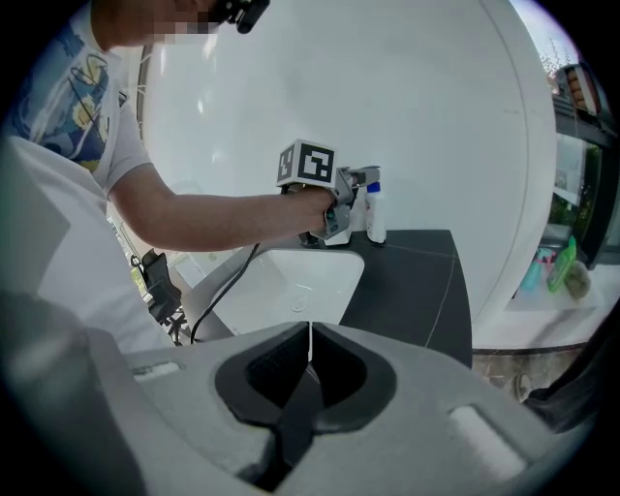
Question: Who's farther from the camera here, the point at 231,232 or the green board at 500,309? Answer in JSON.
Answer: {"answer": null}

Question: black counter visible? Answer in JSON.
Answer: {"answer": true}

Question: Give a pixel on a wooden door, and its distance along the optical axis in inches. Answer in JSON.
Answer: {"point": null, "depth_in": null}

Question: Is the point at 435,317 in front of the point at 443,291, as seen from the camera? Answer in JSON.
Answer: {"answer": true}

